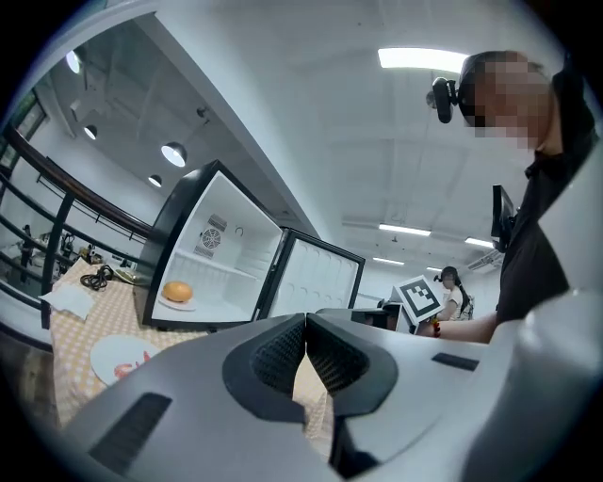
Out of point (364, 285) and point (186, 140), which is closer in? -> point (186, 140)
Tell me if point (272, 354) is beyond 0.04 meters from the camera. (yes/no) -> Yes.
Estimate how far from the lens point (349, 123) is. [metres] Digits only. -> 1.94
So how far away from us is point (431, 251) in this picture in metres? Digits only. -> 3.99
